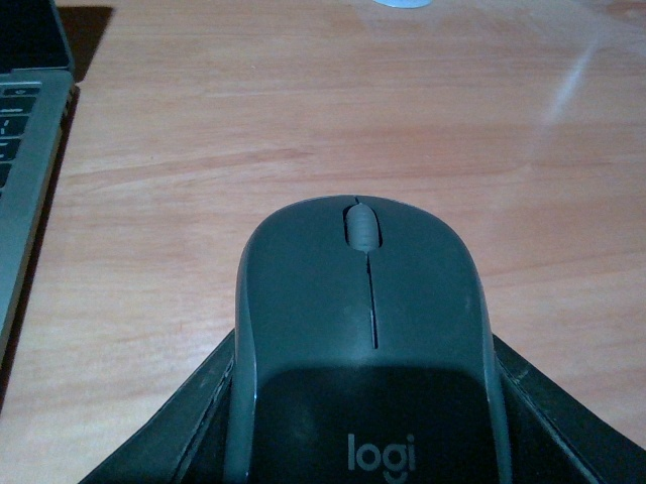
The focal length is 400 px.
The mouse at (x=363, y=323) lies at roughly 0.08 m from the camera.
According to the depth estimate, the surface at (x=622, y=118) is 0.28 m from the camera.
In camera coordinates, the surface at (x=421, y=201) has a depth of 0.21 m.
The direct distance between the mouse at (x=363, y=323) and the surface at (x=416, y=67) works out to 0.27 m.
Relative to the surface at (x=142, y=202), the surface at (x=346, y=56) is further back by 0.10 m.
